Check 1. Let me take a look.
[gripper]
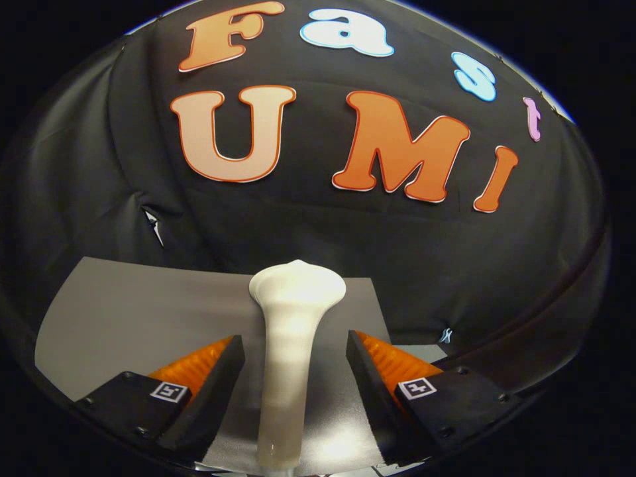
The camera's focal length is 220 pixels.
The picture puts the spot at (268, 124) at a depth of 482 mm.
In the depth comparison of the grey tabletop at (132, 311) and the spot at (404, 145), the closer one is the grey tabletop at (132, 311).
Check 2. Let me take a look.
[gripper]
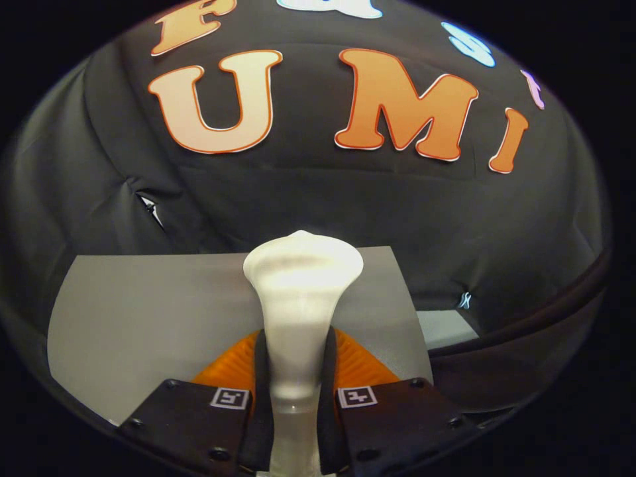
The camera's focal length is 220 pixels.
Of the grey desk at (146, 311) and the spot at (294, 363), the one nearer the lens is the spot at (294, 363).
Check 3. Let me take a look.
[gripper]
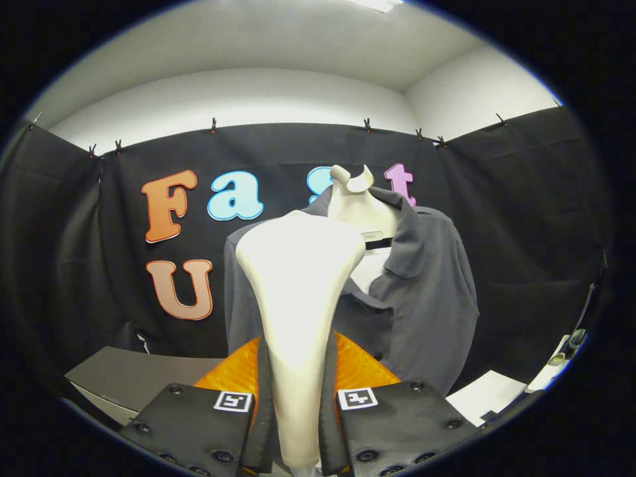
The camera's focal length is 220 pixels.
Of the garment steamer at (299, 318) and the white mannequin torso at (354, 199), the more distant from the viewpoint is the white mannequin torso.
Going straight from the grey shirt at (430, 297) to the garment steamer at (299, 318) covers 287 mm.
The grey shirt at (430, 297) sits 316 mm from the camera.
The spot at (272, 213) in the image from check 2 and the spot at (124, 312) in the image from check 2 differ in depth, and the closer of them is the spot at (124, 312) in the image from check 2.
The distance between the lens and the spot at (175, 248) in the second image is 814 mm.
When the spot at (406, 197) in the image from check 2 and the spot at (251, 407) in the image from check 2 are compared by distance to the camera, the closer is the spot at (251, 407) in the image from check 2.
